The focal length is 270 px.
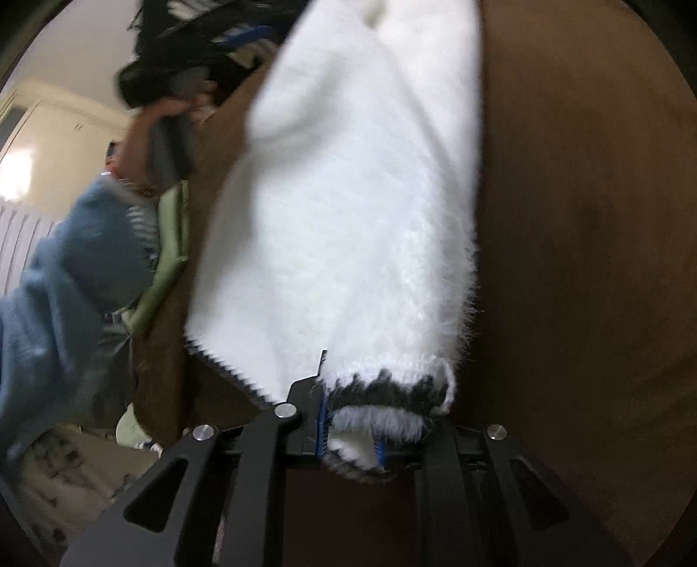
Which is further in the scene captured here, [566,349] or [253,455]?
[566,349]

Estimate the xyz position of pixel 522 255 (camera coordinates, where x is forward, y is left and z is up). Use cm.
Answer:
(14.3, -11.0, 2.3)

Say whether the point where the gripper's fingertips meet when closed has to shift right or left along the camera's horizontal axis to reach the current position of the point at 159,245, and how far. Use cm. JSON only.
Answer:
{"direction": "left", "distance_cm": 33.8}

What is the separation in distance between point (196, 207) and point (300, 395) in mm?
456

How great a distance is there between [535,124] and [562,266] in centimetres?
11.9

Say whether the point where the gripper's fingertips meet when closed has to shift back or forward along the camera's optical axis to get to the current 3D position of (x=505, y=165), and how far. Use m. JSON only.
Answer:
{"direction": "forward", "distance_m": 0.026}

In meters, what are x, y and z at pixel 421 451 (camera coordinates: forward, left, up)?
(0.067, -0.022, -0.047)

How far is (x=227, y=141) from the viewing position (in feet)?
1.411

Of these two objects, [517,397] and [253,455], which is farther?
[517,397]

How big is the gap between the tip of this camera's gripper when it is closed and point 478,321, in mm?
86

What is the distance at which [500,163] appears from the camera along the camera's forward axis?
0.157 m

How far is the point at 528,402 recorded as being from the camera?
0.123 m

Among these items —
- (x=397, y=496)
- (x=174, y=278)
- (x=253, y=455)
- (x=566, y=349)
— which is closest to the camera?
(x=253, y=455)

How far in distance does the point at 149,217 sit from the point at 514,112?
1.780 feet

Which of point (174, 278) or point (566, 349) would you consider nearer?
point (566, 349)

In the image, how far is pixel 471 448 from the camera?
69 mm

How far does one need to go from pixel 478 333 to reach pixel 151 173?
274mm

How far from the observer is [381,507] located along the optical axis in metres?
0.156

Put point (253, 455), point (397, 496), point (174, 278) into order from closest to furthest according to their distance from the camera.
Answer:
point (253, 455), point (397, 496), point (174, 278)

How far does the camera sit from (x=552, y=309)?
12.7cm

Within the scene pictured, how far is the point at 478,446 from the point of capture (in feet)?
0.227

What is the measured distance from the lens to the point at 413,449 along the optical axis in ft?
0.227

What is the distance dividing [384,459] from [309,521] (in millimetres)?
207

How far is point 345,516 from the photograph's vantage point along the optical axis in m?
0.168

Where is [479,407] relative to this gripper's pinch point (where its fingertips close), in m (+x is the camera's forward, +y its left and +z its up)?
(0.011, -0.080, -0.035)

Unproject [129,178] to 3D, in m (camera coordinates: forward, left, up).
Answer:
(0.154, 0.183, 0.095)

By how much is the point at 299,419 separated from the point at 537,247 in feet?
0.537
